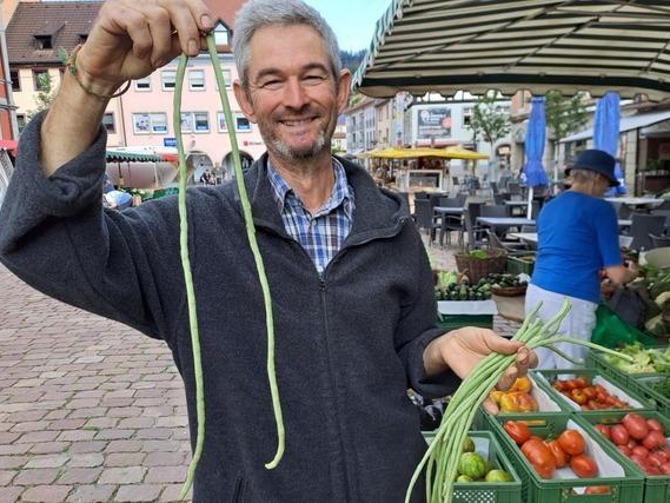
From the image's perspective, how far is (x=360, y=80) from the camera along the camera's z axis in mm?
5238

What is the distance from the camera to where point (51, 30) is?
39925 mm

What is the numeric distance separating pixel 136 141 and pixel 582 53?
4188 cm

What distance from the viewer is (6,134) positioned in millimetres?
23994

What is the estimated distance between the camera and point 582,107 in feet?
90.4

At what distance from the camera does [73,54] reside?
3.48 ft

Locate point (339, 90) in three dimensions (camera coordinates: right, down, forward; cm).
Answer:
(1, -47, 159)

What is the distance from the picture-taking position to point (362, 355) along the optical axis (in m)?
1.51

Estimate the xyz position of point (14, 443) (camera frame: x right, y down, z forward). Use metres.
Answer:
(-2.50, 1.50, 4.28)

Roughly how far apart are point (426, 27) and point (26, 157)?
141 inches

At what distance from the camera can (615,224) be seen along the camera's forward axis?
12.7ft

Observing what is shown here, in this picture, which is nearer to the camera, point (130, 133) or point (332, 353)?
point (332, 353)

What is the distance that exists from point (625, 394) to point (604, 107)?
1159 centimetres

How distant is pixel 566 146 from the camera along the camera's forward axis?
3404 centimetres

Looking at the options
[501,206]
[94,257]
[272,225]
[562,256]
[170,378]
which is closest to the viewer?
[94,257]

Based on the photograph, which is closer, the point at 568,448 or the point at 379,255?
the point at 379,255

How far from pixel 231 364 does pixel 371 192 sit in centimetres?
69

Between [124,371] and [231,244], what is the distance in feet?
16.7

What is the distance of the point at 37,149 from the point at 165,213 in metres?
0.41

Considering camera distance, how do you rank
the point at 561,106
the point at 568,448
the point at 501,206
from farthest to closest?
1. the point at 561,106
2. the point at 501,206
3. the point at 568,448

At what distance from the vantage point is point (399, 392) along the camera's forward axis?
1625 mm

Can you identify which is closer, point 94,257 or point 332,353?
point 94,257

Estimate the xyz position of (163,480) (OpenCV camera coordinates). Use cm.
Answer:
(-118, 157, 374)
